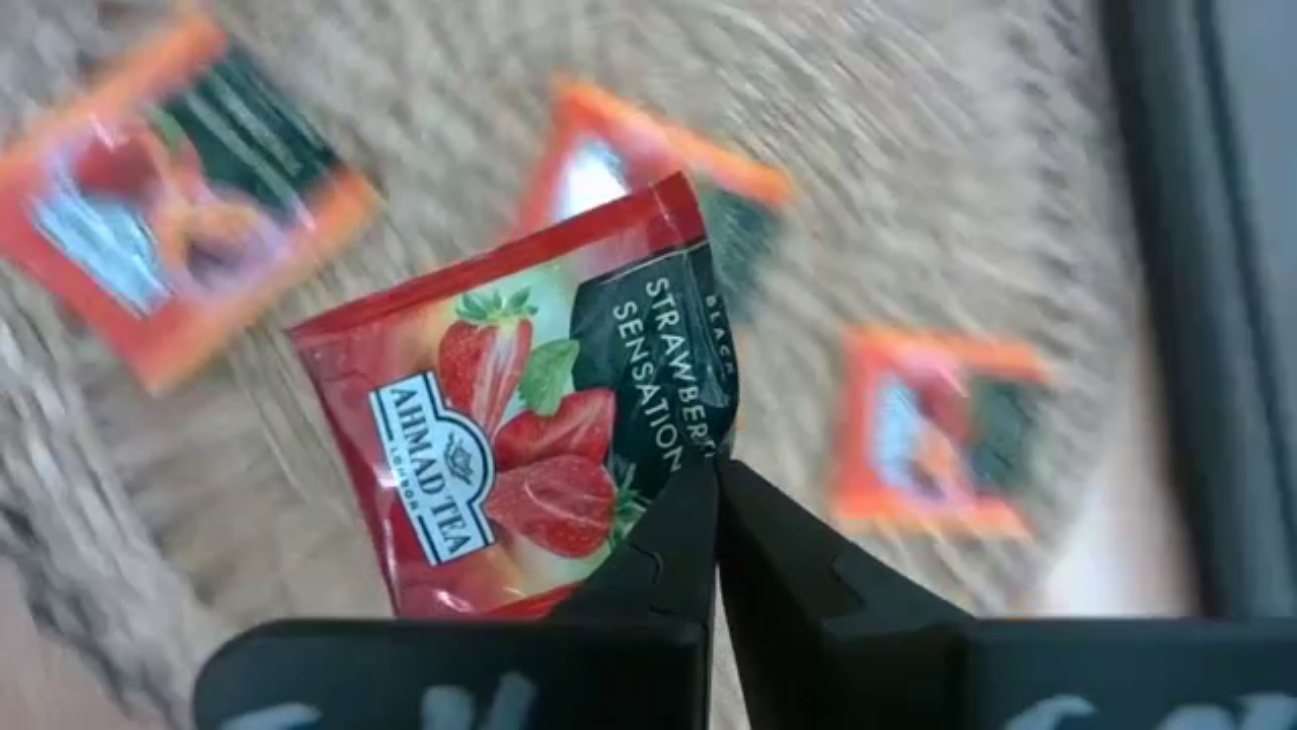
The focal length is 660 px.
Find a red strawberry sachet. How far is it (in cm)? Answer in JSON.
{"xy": [523, 378], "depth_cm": 11.1}
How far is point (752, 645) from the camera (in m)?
0.081
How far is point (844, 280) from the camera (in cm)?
21.9
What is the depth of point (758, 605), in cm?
7.8
